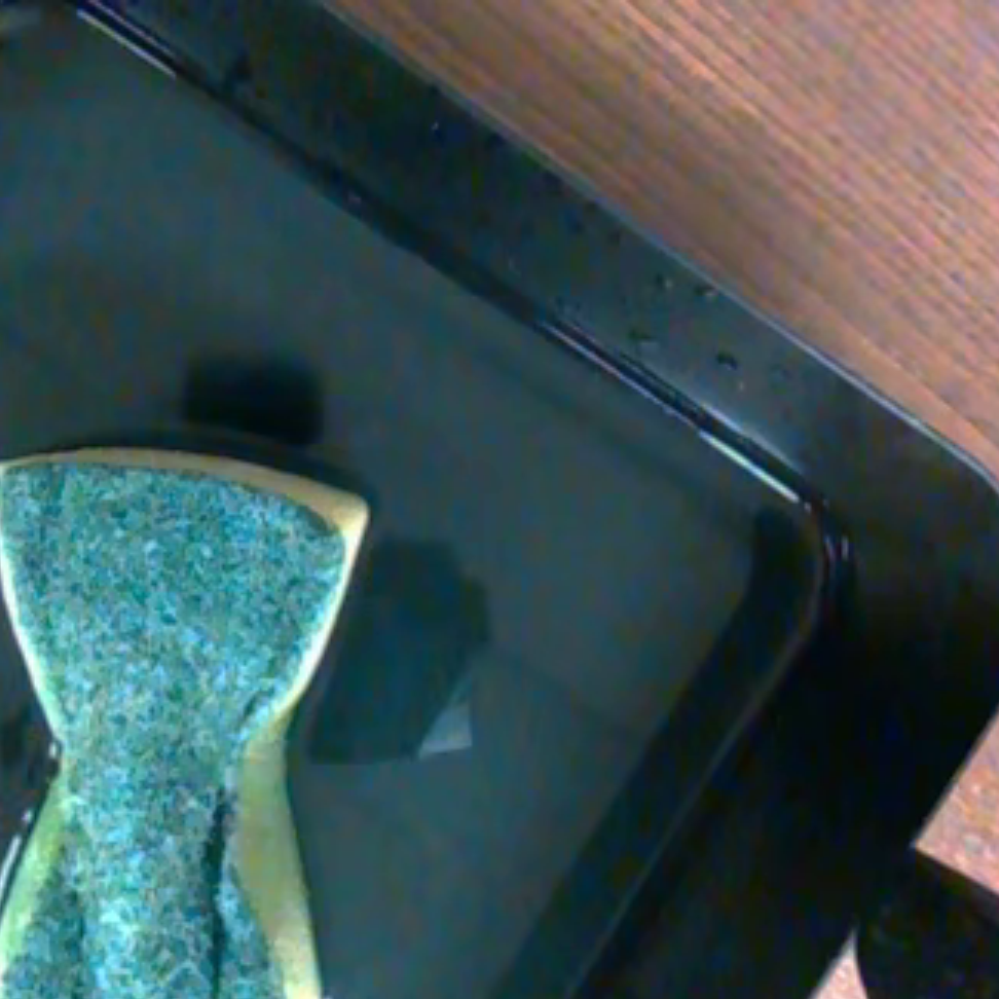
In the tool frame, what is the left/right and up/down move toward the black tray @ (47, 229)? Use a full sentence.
Pointing the fingers straight at the black tray calls for a shift of 5.0 centimetres left and 5.0 centimetres up.
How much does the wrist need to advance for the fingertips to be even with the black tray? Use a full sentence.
The gripper's remaining advance to be level with the black tray is 9.0 centimetres.
